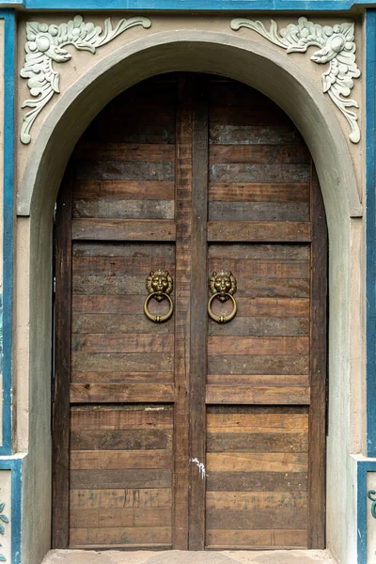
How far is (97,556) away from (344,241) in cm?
206

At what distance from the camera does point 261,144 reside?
12.8 ft

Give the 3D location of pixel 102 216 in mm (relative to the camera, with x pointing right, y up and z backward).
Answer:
(-459, 353, -3859)

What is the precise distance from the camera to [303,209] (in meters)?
3.88

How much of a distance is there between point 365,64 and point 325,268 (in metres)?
1.07

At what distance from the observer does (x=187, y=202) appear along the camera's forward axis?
3.86 metres

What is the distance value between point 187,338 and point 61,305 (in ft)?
2.30

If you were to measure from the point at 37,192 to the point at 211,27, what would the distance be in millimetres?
1147

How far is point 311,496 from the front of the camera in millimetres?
3838

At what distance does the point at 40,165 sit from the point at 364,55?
1617 mm

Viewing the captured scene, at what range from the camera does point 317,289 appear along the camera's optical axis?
152 inches

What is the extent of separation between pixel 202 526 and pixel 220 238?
1.55 metres

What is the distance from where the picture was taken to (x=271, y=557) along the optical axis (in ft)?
12.2

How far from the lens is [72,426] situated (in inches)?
151

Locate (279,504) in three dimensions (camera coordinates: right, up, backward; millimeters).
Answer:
(493, -1196, -3844)

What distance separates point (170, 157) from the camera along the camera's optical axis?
3.88 metres

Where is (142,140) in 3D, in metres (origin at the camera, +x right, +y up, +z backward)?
(-0.25, 0.77, -3.88)

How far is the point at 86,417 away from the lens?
12.6 ft
